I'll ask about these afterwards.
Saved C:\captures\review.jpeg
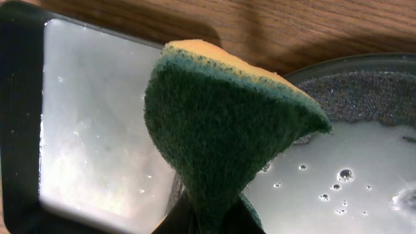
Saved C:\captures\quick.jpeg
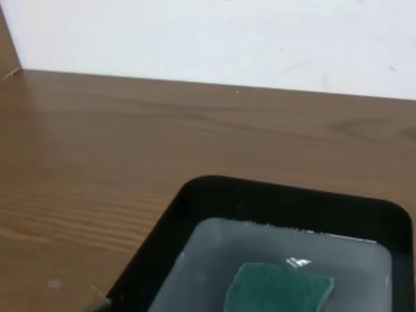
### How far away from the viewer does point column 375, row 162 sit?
~437 mm

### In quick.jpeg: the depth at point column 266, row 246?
~348 mm

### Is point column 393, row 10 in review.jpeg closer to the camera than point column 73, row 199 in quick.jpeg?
Yep

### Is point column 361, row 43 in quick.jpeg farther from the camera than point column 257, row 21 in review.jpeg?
Yep

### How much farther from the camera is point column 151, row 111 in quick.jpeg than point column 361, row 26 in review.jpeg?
409 mm

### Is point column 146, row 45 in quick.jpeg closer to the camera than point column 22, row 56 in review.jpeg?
Nope

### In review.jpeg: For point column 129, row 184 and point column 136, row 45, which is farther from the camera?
Point column 129, row 184

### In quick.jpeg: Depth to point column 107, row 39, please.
~665 mm

